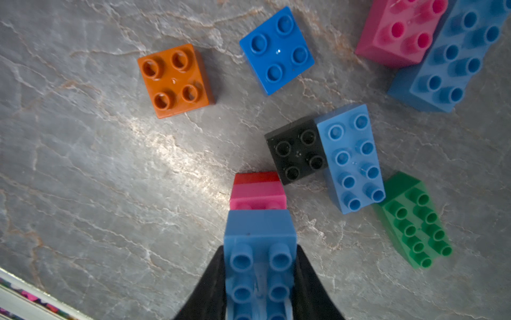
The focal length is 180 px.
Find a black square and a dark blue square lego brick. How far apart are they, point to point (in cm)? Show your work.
Black square: at (295, 146), depth ~ 11.2 cm
Dark blue square lego brick: at (275, 49), depth ~ 9.9 cm
Gap across the image ~ 5.1 cm
Depth gap = 11.2 - 9.9 = 1.3 cm
Straight-line distance = sqrt(gap across the image**2 + depth gap**2) = sqrt(5.1**2 + 1.3**2) = 5.3 cm
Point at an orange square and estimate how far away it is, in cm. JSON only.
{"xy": [173, 69], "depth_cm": 9.8}
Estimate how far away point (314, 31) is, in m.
0.115
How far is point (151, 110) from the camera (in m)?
0.122
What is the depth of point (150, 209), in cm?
13.9
